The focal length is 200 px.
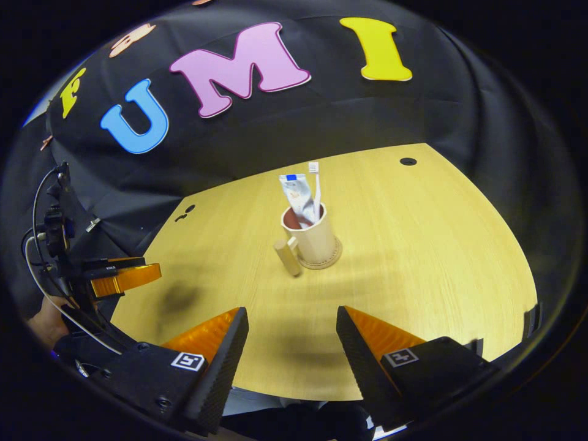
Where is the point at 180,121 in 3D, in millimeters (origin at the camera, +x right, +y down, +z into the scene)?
(-381, -387, 508)

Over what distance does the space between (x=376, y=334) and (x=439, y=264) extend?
0.26 m

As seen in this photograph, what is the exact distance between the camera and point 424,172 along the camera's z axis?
454 millimetres

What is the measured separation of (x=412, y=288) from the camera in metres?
0.25

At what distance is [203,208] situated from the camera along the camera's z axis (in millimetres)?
715

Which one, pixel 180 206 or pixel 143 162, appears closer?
pixel 143 162

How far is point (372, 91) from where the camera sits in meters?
0.44

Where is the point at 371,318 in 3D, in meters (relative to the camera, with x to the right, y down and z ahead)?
(0.053, 0.075, 0.111)

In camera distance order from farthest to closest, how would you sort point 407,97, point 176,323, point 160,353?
point 407,97 > point 176,323 > point 160,353

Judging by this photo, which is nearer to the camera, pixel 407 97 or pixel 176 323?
pixel 176 323

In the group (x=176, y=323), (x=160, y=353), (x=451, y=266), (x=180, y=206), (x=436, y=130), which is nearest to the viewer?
(x=160, y=353)

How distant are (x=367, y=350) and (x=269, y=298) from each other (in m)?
0.28

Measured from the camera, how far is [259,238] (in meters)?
0.47

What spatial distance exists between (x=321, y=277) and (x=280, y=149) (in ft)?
1.74

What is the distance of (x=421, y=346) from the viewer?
62 mm

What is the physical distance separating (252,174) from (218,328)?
742 mm

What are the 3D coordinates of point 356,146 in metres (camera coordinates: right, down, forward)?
(0.227, -0.303, 0.640)

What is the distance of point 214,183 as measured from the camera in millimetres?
821

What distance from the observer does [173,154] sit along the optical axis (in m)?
0.63

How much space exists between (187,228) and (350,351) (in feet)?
2.30

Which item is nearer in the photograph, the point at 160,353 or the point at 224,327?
the point at 160,353

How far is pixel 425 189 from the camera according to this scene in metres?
0.40

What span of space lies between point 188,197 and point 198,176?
0.608ft
